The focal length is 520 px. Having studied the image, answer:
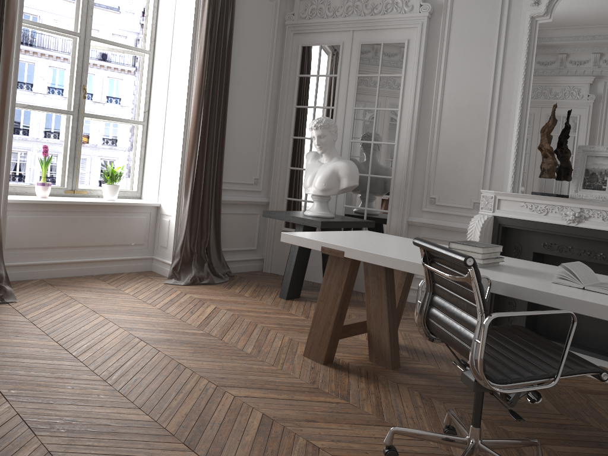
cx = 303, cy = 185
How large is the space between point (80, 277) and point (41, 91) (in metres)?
3.82

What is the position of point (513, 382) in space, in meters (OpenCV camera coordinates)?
(0.72, 0.67, 1.80)

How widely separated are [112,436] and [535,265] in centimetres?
233

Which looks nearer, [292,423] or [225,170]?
[292,423]

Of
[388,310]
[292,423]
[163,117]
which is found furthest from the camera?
[163,117]

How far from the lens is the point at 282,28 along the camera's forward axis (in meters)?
5.81

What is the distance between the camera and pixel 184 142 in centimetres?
505

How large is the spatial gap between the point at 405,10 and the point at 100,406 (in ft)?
14.0

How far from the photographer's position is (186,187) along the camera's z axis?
4998 millimetres

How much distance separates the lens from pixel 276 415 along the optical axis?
8.08 ft

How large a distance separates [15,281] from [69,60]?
426 cm

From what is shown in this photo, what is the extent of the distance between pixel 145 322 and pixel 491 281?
7.81 ft

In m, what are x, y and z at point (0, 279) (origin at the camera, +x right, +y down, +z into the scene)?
(-2.22, 0.69, 3.85)

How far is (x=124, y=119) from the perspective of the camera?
531 centimetres

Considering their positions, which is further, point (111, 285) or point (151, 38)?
point (151, 38)

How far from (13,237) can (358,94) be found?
3.41m

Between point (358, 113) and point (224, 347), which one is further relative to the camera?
point (358, 113)

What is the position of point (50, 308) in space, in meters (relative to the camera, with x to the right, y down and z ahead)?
(-1.81, 0.88, 3.76)

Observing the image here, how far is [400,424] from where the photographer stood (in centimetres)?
250

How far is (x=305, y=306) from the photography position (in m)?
4.51

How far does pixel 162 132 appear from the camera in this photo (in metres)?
5.28

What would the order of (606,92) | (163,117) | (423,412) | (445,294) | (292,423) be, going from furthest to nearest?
(163,117)
(606,92)
(423,412)
(292,423)
(445,294)

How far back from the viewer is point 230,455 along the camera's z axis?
2.09m
